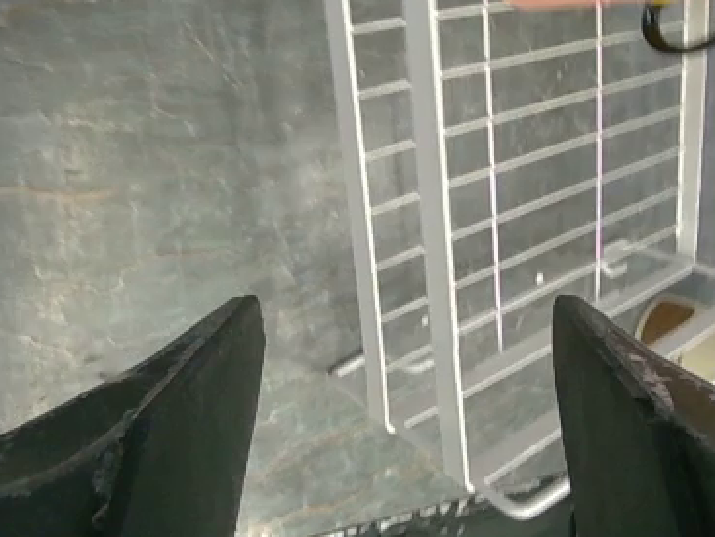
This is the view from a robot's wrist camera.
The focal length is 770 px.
How far is the surface at 43,364 from the surface at 104,219, in centimeters? Round it.
6 cm
Looking at this photo, what's the depth of the surface at 6,366, in centimeters? Round it.
31 cm
Does the surface at 43,364 appear deeper in the image than the surface at 575,90? Return a boolean.
false
Report the depth value at the surface at 585,434. (Unit: centimeters) Round it.
12 cm
How far into the scene is the surface at 104,219, counting from the camera, in centimeters? Round it.
31 cm
